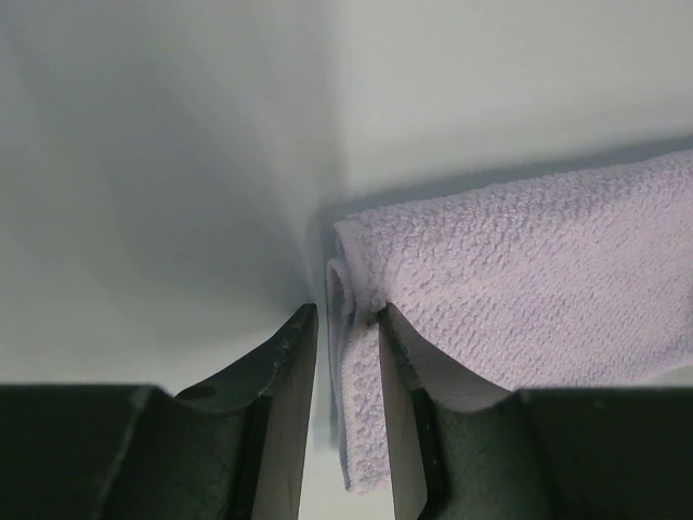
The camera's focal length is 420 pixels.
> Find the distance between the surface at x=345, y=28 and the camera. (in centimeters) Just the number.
11.1
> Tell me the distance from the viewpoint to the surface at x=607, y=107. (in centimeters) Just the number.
15.4
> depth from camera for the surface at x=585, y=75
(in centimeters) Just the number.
14.4
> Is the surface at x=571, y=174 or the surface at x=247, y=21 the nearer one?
surface at x=247, y=21
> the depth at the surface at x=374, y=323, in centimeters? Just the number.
14.7
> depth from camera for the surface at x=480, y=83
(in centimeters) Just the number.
13.1
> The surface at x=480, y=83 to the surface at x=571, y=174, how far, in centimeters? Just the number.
5.9
